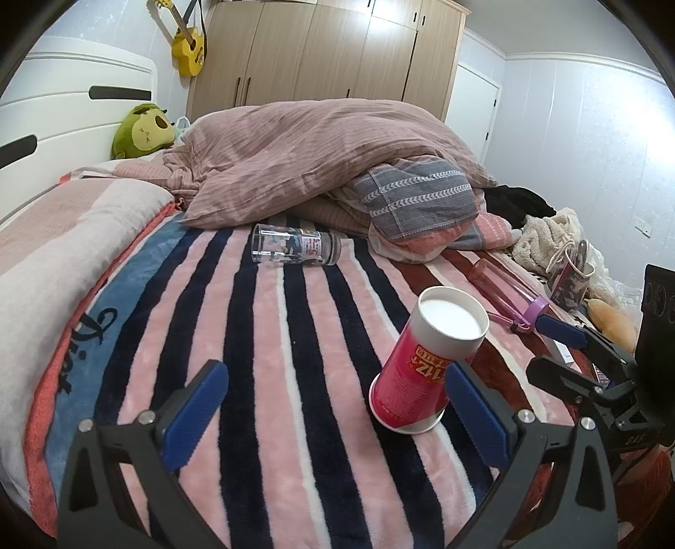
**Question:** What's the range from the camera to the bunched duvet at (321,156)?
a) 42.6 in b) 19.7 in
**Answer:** b

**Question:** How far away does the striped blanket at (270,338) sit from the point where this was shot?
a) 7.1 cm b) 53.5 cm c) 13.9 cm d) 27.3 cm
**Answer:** d

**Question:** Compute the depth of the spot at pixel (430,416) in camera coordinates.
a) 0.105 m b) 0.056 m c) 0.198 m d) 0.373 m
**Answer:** c

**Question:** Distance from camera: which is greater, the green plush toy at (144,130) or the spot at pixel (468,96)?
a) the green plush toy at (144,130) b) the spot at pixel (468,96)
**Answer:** b

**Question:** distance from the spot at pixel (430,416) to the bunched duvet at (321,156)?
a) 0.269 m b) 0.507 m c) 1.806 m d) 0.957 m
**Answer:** b

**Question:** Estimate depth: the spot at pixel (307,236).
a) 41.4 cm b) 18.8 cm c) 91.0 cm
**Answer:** a

